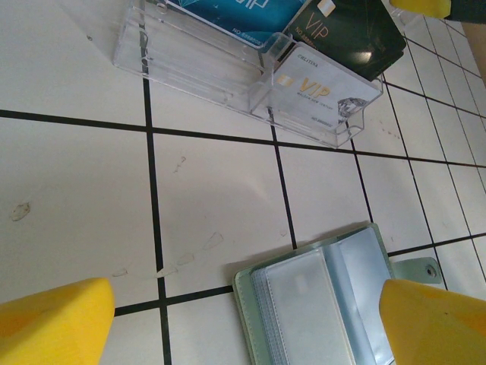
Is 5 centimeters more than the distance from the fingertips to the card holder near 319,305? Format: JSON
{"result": false}
